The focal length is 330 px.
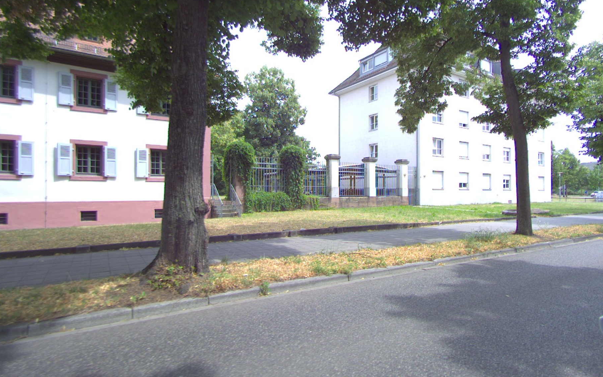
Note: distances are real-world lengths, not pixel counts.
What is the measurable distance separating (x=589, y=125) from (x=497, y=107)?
8.76 meters

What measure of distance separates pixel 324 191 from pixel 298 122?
2138 cm

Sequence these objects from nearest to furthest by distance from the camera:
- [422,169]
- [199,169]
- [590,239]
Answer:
1. [199,169]
2. [590,239]
3. [422,169]

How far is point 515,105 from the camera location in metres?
10.6

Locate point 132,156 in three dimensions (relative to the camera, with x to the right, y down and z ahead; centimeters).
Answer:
(-813, -147, 1569)

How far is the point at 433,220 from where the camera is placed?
13.7m

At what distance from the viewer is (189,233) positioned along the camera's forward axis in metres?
4.73

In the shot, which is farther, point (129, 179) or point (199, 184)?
point (129, 179)

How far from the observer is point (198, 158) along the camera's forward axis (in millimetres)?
5047

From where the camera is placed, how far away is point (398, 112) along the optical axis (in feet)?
40.0

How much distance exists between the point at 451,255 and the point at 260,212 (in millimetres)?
11366

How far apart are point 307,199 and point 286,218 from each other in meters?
7.61

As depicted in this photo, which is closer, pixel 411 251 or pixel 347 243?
pixel 411 251

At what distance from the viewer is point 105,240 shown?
738 centimetres

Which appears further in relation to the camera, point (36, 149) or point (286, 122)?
point (286, 122)

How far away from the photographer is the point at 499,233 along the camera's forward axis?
1013cm

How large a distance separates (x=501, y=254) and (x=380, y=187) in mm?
18505

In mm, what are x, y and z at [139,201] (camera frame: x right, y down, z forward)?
(-7884, 613, 15816)

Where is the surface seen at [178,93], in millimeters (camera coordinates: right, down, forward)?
(-1829, -1351, 4832)

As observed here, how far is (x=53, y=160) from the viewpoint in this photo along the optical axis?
46.1ft

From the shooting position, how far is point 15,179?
43.9 feet

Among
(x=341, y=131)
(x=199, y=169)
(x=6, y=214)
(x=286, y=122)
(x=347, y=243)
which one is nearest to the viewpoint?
(x=199, y=169)

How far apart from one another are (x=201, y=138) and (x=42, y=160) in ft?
42.7
